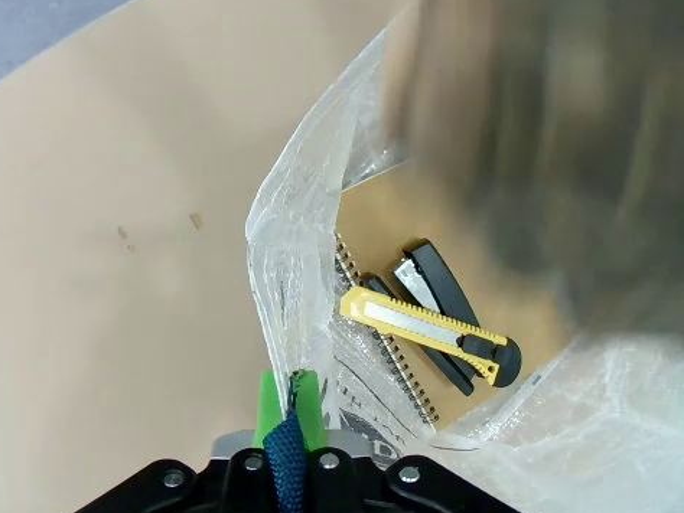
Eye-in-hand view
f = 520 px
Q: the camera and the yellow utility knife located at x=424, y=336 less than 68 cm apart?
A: yes
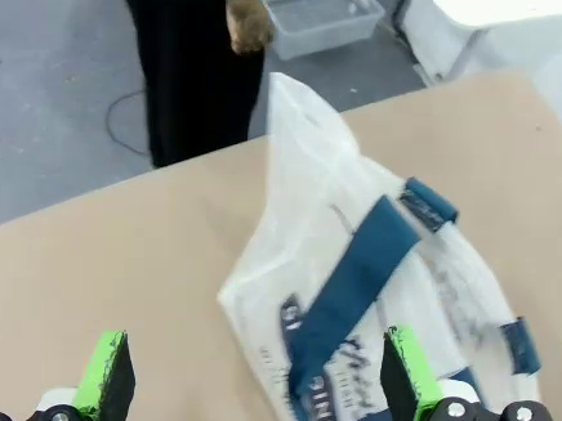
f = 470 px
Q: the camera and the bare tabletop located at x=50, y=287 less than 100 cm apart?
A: yes
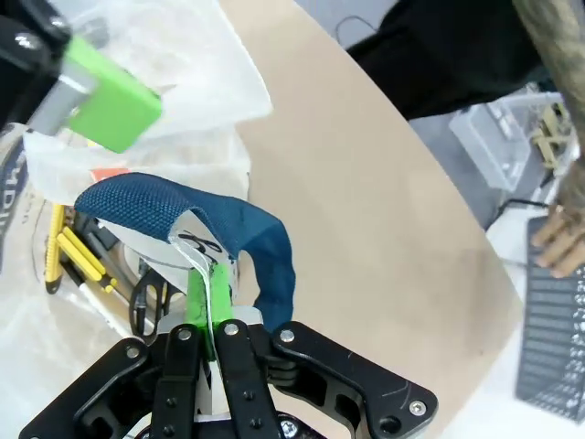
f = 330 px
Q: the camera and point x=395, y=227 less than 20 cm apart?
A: no
